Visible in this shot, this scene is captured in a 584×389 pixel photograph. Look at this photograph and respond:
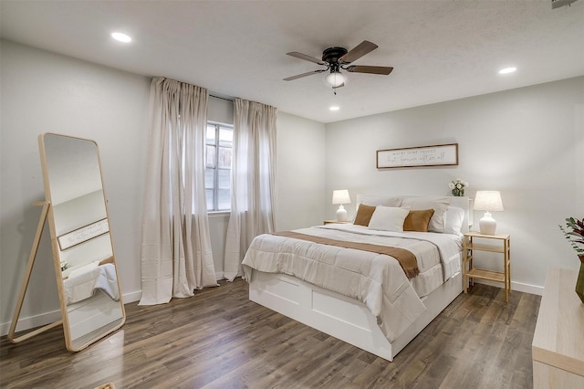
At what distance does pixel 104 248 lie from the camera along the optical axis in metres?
2.72

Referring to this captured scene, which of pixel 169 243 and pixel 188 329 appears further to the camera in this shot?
pixel 169 243

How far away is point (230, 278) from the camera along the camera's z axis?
3973mm

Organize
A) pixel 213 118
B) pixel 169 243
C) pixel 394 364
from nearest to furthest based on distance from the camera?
pixel 394 364
pixel 169 243
pixel 213 118

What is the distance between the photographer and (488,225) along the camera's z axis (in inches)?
135

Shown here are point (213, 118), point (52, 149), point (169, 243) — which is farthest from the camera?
point (213, 118)

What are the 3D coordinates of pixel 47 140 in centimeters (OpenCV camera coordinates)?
(-211, -47, 241)

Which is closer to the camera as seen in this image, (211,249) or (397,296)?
(397,296)

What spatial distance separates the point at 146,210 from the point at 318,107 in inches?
114

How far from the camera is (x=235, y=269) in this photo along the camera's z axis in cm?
403

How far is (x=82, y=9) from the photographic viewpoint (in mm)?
2035

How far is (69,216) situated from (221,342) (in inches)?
68.8

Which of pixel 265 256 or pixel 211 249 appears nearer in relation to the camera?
pixel 265 256

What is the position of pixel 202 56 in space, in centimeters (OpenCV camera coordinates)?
(-88, -136, 275)

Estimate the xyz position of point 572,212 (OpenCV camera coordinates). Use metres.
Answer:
(3.23, 0.21, 3.22)

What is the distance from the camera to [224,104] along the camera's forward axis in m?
4.05

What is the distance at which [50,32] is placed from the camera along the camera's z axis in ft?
7.71

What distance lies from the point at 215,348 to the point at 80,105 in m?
2.73

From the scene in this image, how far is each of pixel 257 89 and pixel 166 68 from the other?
1115 millimetres

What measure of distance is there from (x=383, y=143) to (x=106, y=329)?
447cm

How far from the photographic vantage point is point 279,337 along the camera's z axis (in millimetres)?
2453

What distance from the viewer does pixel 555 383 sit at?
1.08 m

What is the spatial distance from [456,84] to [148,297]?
14.7 feet
